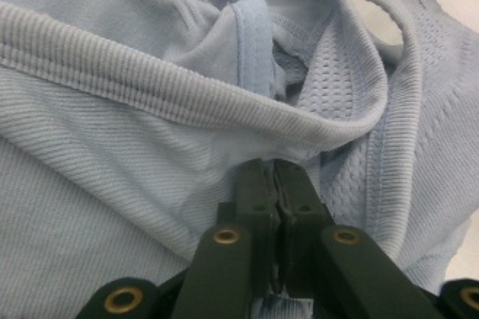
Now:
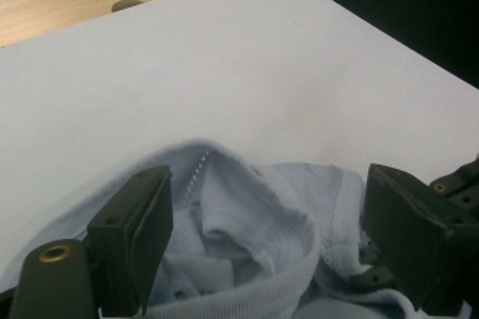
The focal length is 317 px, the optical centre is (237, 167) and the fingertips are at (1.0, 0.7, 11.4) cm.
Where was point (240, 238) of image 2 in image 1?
[289, 44]
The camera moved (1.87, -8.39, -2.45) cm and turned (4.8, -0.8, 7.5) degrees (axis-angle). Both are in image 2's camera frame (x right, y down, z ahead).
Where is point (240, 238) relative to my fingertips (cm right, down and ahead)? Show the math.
Match in image 1: (289, 44)
Lens distortion: small
Without the rotation = (289, 44) rotated by (-4.8, 0.8, -7.5) degrees = (278, 68)
Shift in y = 68 - 238 = -170 px
Pixels from centre = 68 - 167 = -99 px
Depth = (focal length × move down - pixels from centre × move ahead) / shift = (317 × (-8.39) - (-99) × (-2.45)) / (-170) = (-2659.63 - 242.55) / (-170) = -2902.18 / (-170) = 17.1 cm
Right of the camera = (x - centre x) × depth / focal length = (240 - 237) × 17.1 / 317 = 0.2 cm
Down from the camera = (y - centre y) × depth / focal length = (238 - 167) × 17.1 / 317 = 3.8 cm
From the fingertips = (right, down, depth) - fingertips = (0.2, 3.8, 17.1) - (1.0, 0.7, 11.4) = (-0.8, 3.1, 5.7) cm
Between the fingers? no
